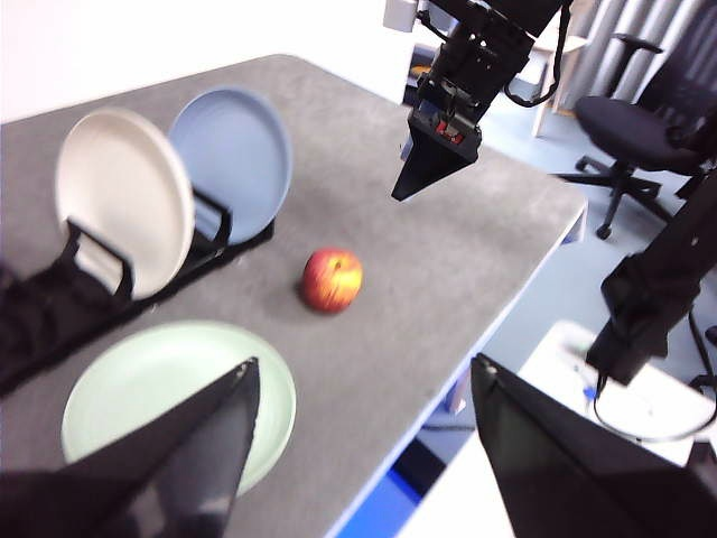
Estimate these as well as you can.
Along the viewing direction, how far away is pixel (260, 85)?
Answer: 104 cm
Locate an office chair and estimate the distance from the camera (centimeters). If it isn't there, say "NOT_FOUND".
Answer: (633, 112), 218 cm
